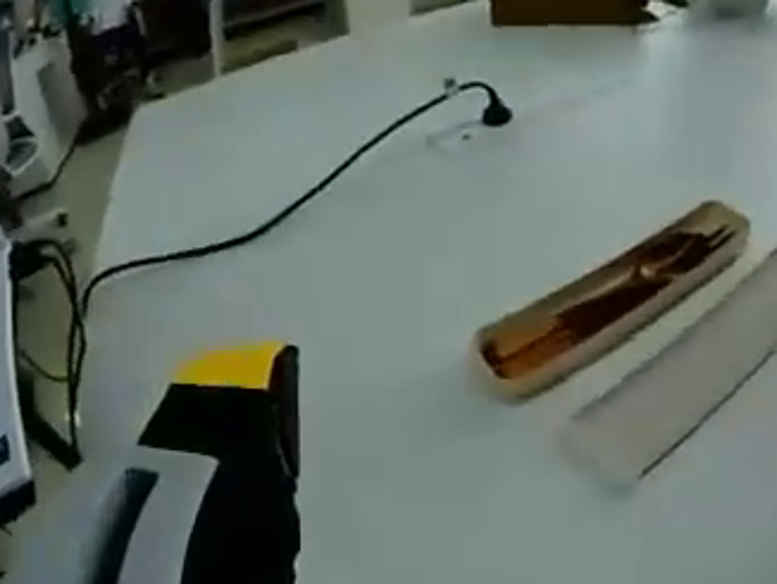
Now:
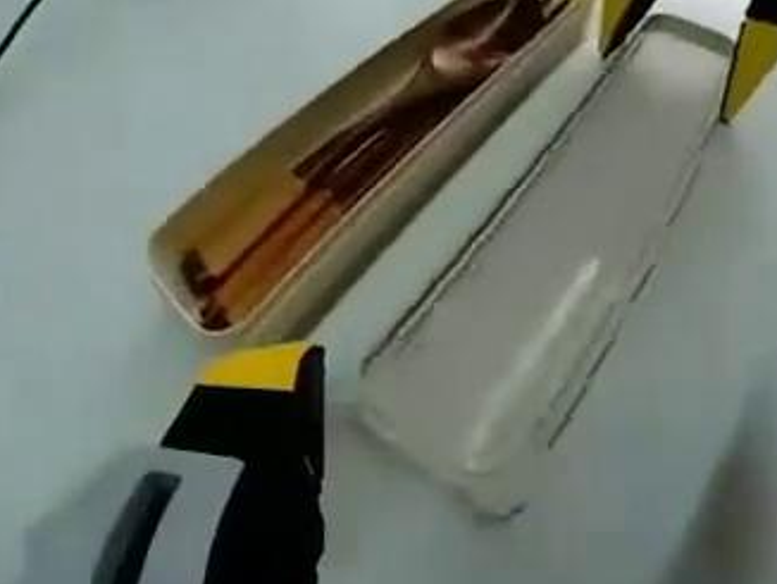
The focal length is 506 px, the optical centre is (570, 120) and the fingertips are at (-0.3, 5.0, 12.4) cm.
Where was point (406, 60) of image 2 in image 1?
[626, 266]
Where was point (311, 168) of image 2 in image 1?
[564, 315]
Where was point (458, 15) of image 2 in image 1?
[661, 243]
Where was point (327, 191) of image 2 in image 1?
[572, 328]
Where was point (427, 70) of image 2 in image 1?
[636, 274]
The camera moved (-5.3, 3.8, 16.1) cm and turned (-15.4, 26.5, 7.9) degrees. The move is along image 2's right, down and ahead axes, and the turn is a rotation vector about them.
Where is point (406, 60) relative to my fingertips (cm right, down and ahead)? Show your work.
In image 1: (626, 266)
Lens distortion: too large to triangulate
Estimated depth ≈ 20.2 cm
Right of the camera ≈ -6.8 cm
Down from the camera ≈ -2.5 cm
Offset = (right, down, depth) − fingertips = (-6.8, -2.5, 20.2) − (-0.3, 5.0, 12.4) = (-6.5, -7.5, 7.8) cm
Between the fingers? no
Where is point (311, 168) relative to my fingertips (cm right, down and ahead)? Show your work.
In image 1: (564, 315)
Lens distortion: too large to triangulate
Estimated depth ≈ 15.9 cm
Right of the camera ≈ -9.0 cm
Down from the camera ≈ 1.7 cm
Offset = (right, down, depth) − fingertips = (-9.0, 1.7, 15.9) − (-0.3, 5.0, 12.4) = (-8.7, -3.3, 3.5) cm
Between the fingers? no
